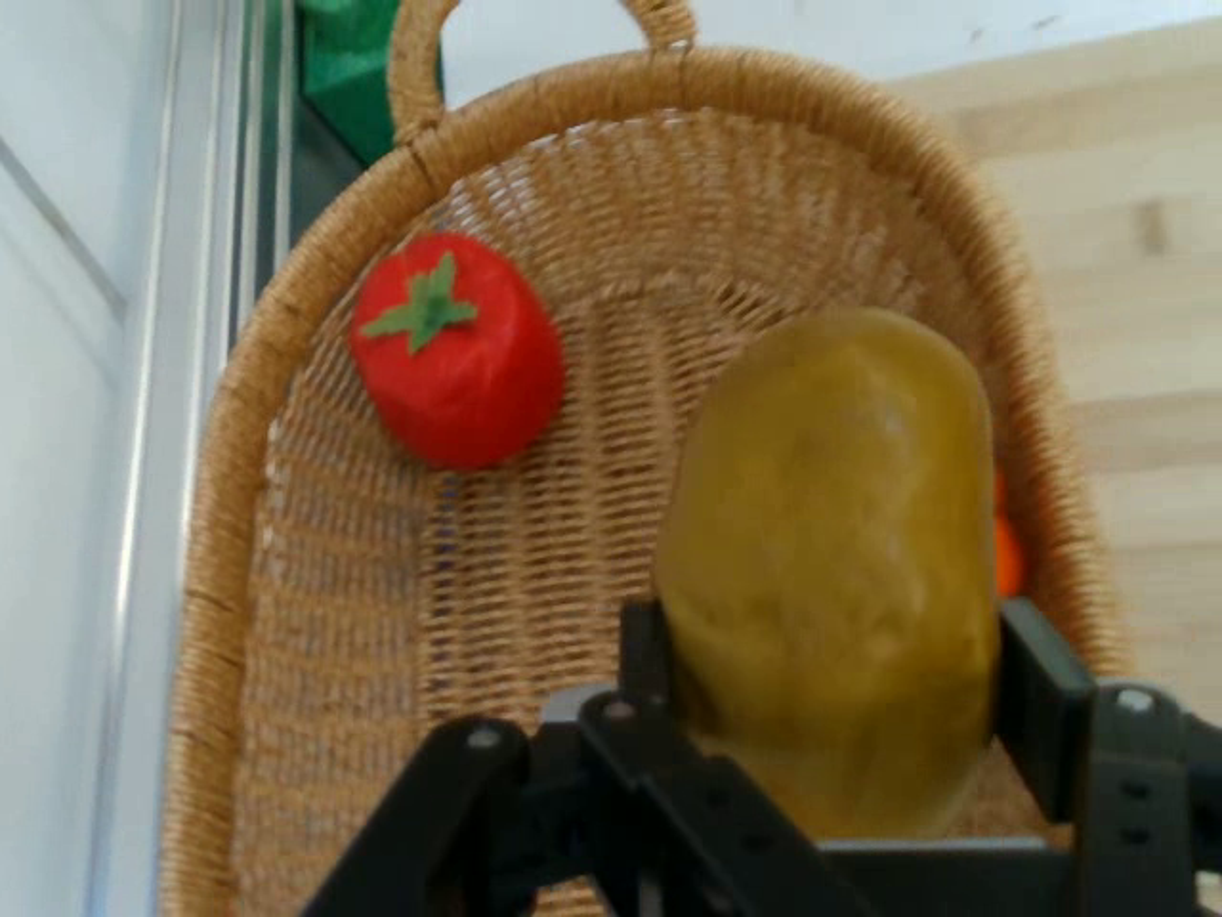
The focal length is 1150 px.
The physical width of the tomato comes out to 6 cm.
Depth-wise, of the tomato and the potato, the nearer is the potato.
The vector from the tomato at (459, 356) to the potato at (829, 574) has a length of 23 cm.
